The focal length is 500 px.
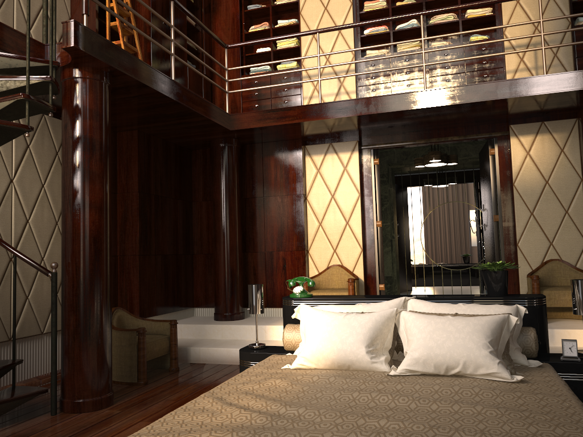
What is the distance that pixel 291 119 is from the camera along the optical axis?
4861 millimetres

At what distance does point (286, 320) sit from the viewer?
3.23 meters

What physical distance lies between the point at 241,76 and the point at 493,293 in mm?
4095

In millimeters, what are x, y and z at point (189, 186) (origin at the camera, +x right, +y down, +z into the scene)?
(-1174, -365, 5833)

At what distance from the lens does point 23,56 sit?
9.85 feet

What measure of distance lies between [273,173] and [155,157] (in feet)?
4.17

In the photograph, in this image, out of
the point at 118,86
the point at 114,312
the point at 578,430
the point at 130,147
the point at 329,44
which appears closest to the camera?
the point at 578,430

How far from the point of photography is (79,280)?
3189mm

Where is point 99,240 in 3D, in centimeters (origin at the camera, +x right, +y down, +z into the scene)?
(-124, 15, 326)

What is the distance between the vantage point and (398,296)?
123 inches

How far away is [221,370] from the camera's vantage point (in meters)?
4.21

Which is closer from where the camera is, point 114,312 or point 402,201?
point 114,312

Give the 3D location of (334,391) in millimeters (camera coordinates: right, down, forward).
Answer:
(169, 680, 1980)

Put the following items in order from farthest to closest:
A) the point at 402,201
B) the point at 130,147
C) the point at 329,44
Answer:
the point at 402,201 → the point at 329,44 → the point at 130,147

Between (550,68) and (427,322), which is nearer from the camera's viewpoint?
(427,322)

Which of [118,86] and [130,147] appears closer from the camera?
[118,86]

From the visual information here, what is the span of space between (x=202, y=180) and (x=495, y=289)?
12.4 ft

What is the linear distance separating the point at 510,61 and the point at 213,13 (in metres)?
3.42

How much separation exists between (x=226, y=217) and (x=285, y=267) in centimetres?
84

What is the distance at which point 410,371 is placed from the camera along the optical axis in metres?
2.23

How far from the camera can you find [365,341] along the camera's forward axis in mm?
2325

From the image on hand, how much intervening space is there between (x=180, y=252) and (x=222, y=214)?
69 centimetres

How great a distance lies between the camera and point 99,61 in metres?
3.21
